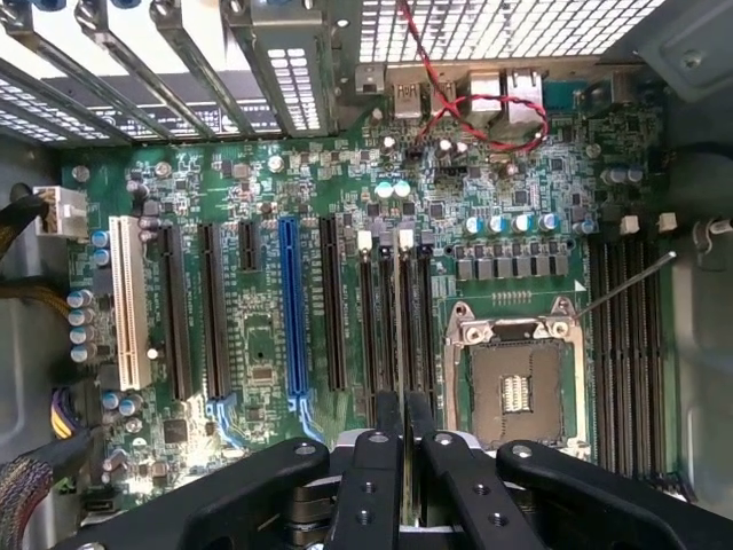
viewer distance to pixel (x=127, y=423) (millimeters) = 237
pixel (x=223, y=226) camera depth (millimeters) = 238
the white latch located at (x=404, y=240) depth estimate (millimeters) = 223
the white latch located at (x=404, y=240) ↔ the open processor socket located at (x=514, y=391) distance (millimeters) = 104
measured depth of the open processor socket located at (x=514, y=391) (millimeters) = 245
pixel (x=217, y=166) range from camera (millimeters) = 237
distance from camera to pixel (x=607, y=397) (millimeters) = 246
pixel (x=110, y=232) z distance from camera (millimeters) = 220
